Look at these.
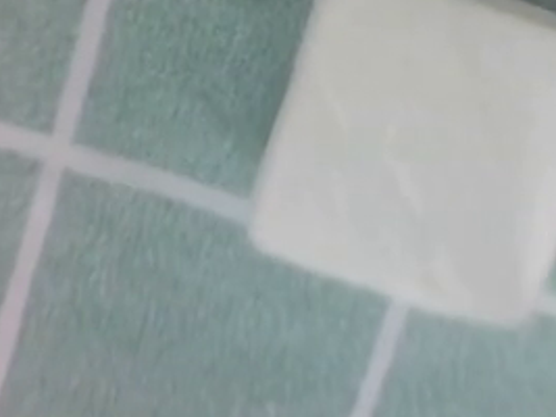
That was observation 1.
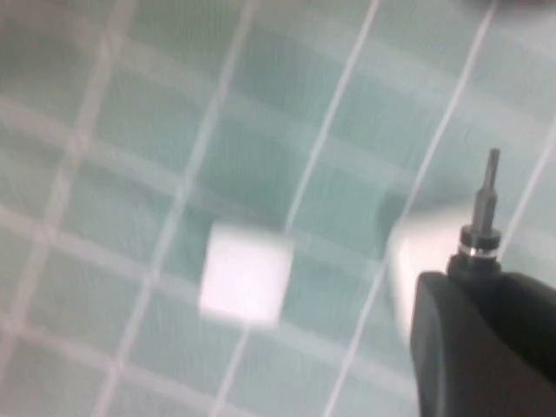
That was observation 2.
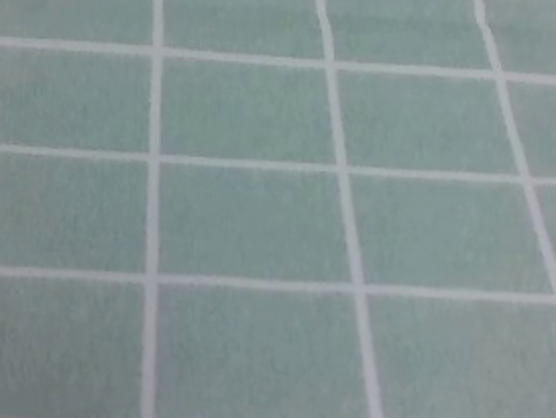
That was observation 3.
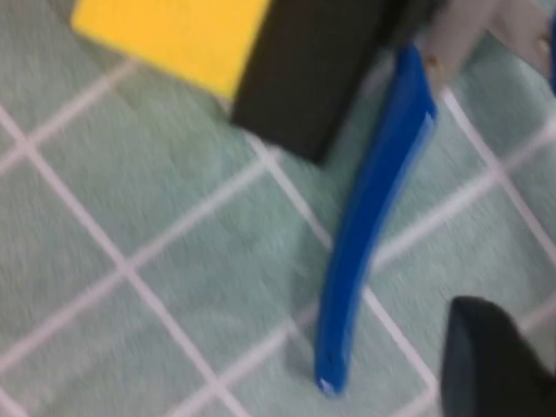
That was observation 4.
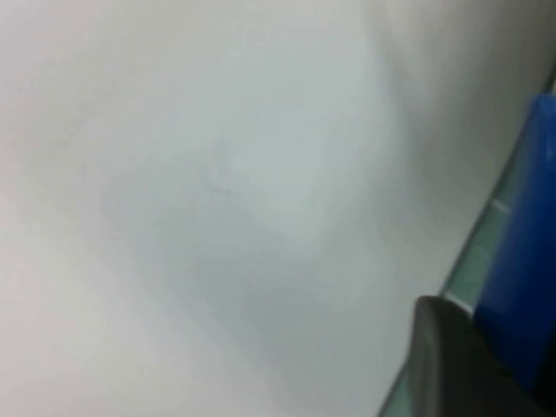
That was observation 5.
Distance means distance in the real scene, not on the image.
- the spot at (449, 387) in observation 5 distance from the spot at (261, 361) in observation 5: 9.3 inches
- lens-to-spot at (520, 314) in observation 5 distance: 3.9 inches
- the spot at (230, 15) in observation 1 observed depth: 8.7 inches
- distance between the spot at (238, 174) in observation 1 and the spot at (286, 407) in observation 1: 1.6 inches
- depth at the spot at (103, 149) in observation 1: 8.8 inches
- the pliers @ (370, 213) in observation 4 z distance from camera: 7.4 inches
